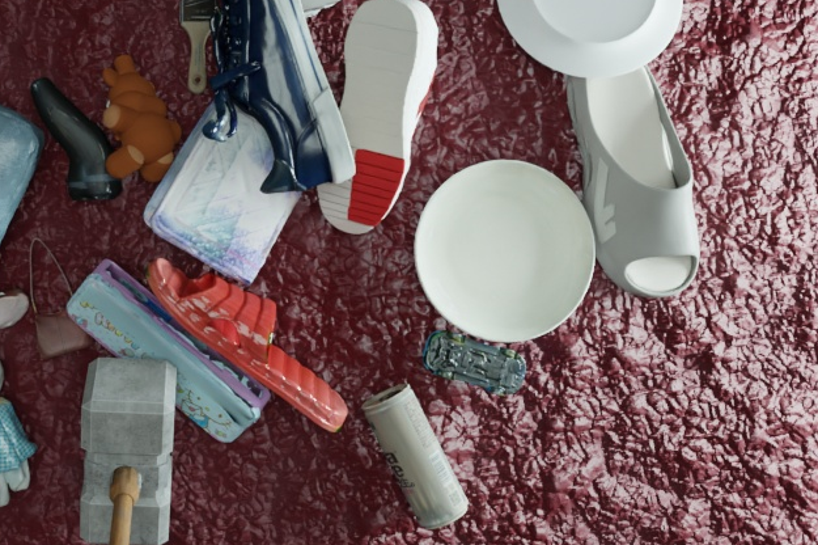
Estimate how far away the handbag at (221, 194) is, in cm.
119.5
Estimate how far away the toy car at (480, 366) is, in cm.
120.9
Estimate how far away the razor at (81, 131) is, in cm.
119.7
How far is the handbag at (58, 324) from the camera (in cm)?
120.1
